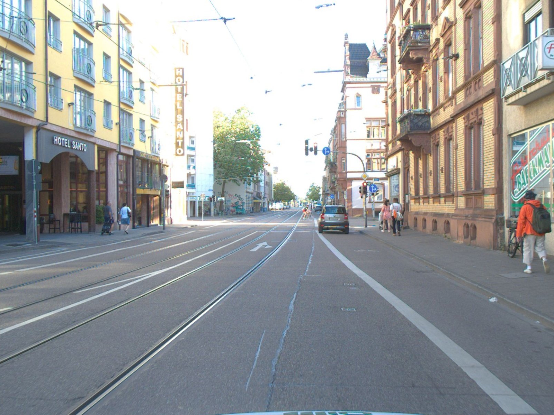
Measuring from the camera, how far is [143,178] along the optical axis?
140ft

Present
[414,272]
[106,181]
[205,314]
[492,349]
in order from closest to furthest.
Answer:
[492,349], [205,314], [414,272], [106,181]

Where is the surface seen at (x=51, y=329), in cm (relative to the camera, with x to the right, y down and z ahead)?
(-331, 170, 833)

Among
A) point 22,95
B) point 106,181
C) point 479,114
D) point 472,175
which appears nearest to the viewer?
point 479,114

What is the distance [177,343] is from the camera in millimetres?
7078

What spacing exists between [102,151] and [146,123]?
779 centimetres

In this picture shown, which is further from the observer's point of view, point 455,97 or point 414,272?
point 455,97

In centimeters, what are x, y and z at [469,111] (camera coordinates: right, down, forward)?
(670, -318, 1920)

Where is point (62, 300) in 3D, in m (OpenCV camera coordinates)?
(-4.15, 1.72, 11.01)

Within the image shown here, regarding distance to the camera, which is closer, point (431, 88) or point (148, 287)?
point (148, 287)

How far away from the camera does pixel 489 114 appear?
56.6ft

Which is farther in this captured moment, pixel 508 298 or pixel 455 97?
pixel 455 97

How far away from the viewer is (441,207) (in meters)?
24.5

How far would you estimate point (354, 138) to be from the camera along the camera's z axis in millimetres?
72722

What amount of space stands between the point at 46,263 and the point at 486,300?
14754mm

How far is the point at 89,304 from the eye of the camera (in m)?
10.4

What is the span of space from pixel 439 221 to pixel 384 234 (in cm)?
277

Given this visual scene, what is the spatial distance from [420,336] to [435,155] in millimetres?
19652

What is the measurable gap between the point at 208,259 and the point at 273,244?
567 centimetres

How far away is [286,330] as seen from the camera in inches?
300

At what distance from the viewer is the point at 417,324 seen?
7.71m

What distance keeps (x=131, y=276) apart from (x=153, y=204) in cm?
3276

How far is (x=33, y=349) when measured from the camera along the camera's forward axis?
713 cm
